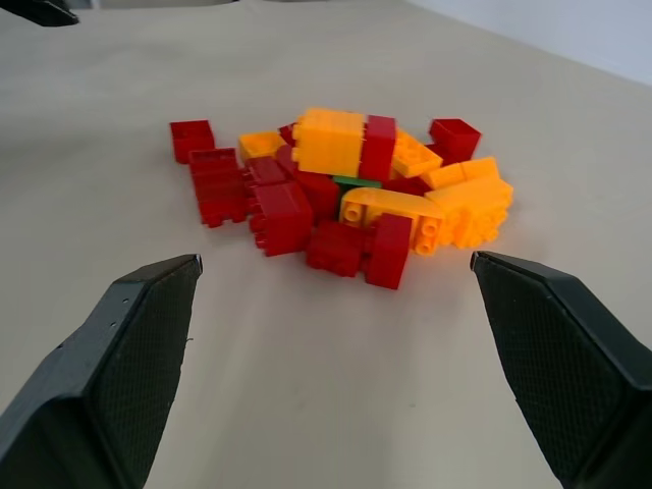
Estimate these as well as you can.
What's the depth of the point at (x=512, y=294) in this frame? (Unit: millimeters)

84 millimeters

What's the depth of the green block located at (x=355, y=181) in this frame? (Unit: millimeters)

235 millimeters

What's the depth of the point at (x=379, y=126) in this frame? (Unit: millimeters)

226 millimeters

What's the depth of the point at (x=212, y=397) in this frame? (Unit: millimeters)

168 millimeters

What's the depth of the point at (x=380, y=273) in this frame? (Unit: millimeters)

218 millimeters

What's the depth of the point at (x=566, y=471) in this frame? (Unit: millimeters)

67 millimeters

